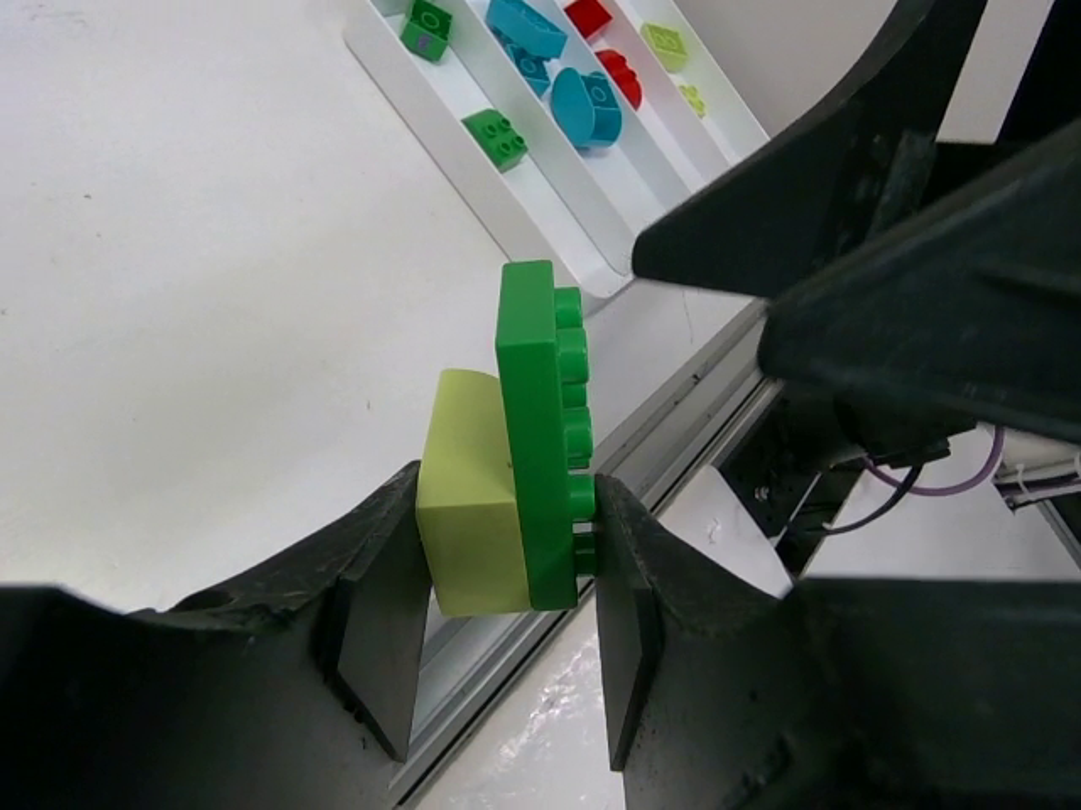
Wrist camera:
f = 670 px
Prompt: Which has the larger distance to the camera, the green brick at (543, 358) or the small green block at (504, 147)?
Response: That would be the small green block.

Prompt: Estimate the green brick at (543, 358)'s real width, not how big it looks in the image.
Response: roughly 14 mm

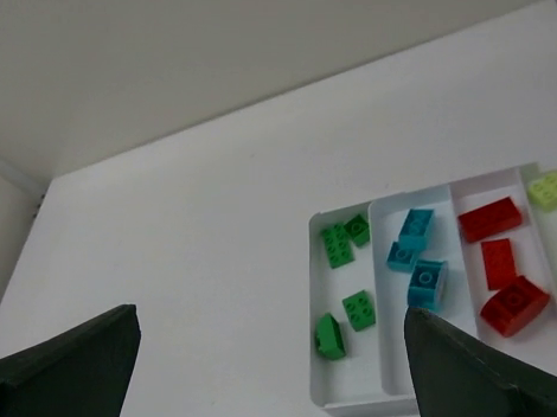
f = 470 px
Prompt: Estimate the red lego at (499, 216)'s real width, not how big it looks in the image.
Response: roughly 35 mm

